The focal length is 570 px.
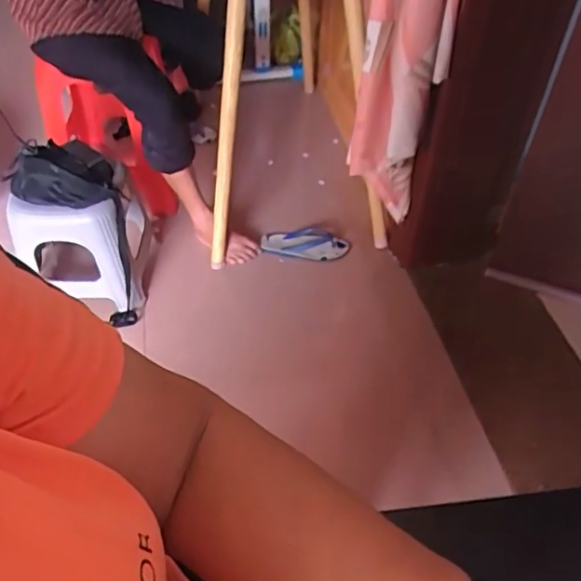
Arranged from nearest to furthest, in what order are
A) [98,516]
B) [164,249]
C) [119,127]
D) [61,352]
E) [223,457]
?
[98,516], [61,352], [223,457], [164,249], [119,127]

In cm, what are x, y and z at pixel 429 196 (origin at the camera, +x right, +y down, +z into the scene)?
(32.7, -22.1, 140.4)

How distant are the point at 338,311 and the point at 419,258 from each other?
0.838 feet

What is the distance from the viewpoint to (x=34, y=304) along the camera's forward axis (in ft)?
0.77

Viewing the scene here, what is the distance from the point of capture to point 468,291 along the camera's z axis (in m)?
1.55

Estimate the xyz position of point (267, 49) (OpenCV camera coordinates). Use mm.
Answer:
(-90, -904, 2181)

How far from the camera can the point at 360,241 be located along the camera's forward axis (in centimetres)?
163.4

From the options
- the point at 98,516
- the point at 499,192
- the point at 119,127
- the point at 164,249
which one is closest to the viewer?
the point at 98,516

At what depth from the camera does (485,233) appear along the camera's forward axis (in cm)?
149.9

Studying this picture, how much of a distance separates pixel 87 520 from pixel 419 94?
112.2 centimetres

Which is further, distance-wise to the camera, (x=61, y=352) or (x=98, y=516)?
(x=61, y=352)

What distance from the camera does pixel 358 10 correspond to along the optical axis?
1505 millimetres

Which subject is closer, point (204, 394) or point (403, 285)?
point (204, 394)

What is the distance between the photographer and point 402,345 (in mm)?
1395

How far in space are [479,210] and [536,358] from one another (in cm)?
39.7

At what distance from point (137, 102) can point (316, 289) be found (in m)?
0.65

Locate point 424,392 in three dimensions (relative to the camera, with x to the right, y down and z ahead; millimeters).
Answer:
(304, 236, 1344)

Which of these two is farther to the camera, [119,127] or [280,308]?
[119,127]

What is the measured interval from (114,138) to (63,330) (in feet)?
5.78

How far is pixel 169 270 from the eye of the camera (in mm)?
1614

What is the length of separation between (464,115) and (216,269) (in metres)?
0.72

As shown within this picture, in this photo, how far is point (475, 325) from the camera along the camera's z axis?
1.56m

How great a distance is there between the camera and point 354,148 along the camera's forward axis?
1.35 meters
